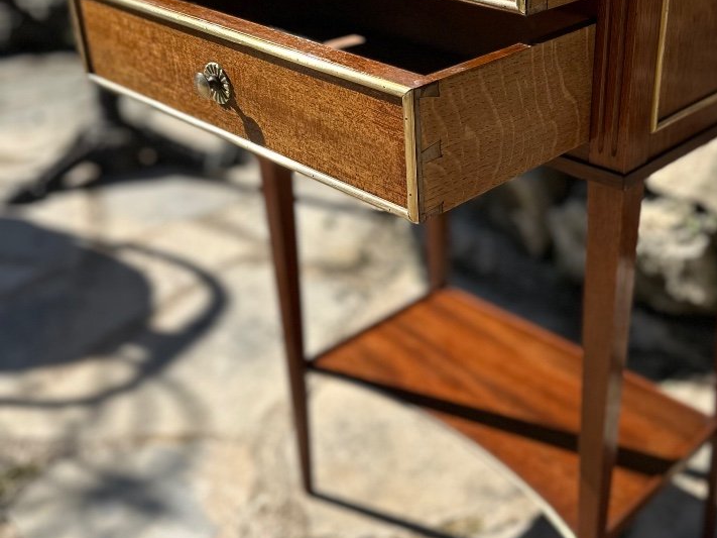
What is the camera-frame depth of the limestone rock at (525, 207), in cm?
286.7
